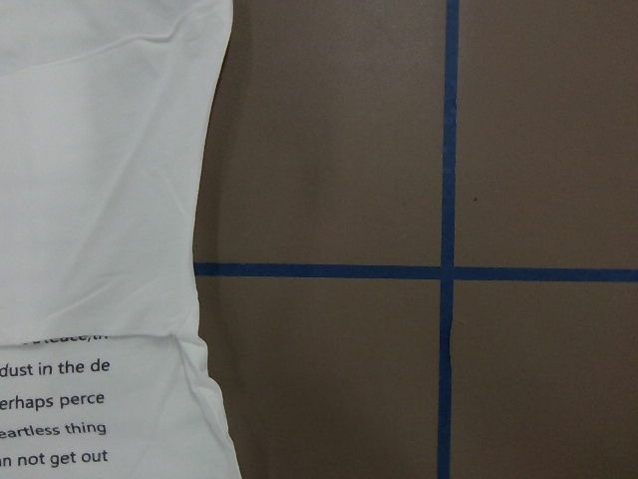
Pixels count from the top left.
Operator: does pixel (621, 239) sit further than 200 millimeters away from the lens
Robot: yep
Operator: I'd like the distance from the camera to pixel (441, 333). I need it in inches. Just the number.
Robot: 13.8
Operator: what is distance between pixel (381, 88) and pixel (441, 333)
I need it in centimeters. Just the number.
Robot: 19.3
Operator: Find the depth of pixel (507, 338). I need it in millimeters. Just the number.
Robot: 354
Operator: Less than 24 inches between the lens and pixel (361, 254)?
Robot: yep
